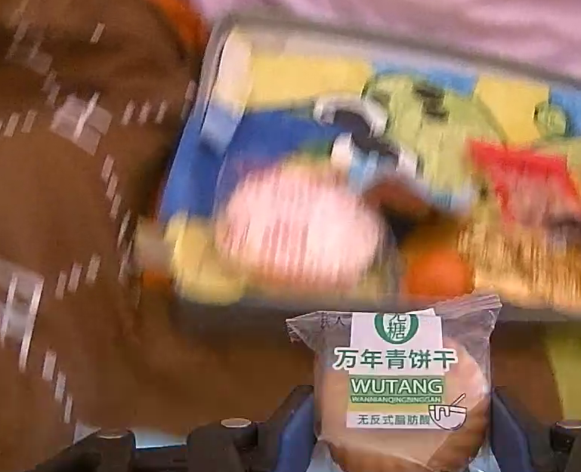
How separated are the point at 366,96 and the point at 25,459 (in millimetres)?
317

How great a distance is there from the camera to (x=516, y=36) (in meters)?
0.413

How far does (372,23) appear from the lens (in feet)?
1.337

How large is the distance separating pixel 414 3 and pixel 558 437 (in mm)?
369

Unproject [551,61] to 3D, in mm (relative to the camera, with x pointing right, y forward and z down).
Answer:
(215, 428, -152)

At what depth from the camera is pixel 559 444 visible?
9.3 cm

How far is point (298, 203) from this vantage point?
0.834ft

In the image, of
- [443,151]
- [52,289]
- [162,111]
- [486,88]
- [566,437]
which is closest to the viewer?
[566,437]

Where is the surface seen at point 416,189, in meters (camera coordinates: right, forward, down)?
(0.060, 0.268, -0.023)

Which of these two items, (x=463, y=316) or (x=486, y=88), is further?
(x=486, y=88)

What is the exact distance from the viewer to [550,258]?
279 mm

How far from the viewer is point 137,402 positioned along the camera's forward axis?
0.742 ft

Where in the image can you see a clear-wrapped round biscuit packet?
[399,395]

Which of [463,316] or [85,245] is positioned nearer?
[463,316]

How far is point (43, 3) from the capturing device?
25.5cm

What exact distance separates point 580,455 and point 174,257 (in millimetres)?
175

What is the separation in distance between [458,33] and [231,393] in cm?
32.4

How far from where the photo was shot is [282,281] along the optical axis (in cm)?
23.0
